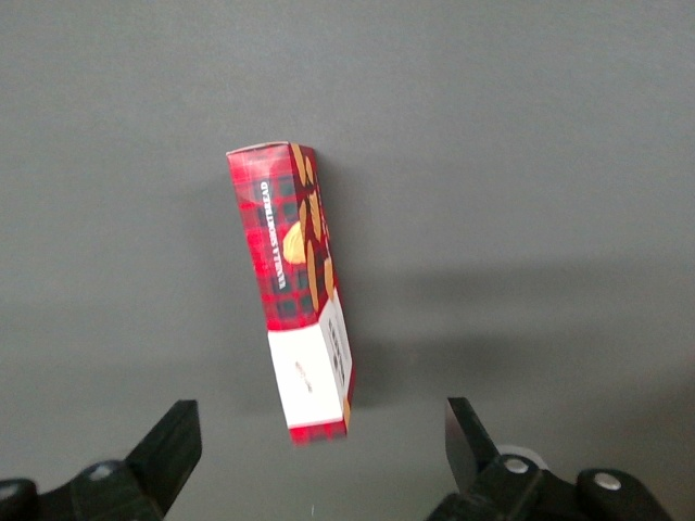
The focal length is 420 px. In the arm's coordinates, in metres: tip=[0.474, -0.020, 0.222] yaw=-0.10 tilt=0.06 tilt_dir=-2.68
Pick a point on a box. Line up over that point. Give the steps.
Box: at (274, 174)
Spot straight below the gripper: (347, 276)
Gap right in the image ≈ -0.037 m
Gap up in the image ≈ 0.089 m
Image right, in the arm's axes = (cos(yaw), sin(yaw)) = (cos(-0.10), sin(-0.10)) = (0.995, -0.100)
Image up, in the arm's axes = (-sin(yaw), cos(yaw)) = (0.100, 0.995)
Move = gap right × image right + gap up × image up = -0.037 × (0.995, -0.100) + 0.089 × (0.100, 0.995) = (-0.028, 0.092) m
Target = tip + move = (0.474, -0.020) + (-0.028, 0.092) = (0.446, 0.072) m
Length of the move = √((-0.028)² + 0.092²) = 0.096 m
Lined up before moving (within 0.02 m)? 0.096 ≥ 0.02, so no
